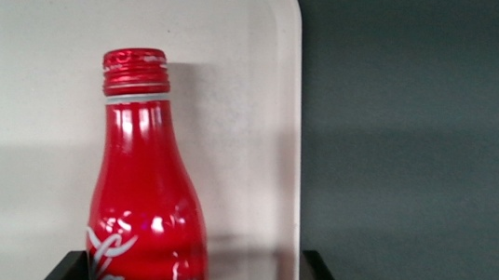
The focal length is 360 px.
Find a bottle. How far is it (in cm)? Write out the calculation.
Position in the image: (145, 232)
Opposite edges: (91, 204), (198, 202)
Span in the image = sqrt((198 - 91)^2 + (204 - 202)^2) = 107 px
Actual span: about 4.4 cm
Depth = focal length * actual span / span in the image = 360 * 4.4 / 107 = 14.8 cm
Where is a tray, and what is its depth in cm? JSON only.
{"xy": [13, 29], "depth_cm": 18.2}
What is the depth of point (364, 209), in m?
0.198
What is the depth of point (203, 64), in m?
0.188
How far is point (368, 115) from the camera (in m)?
0.195
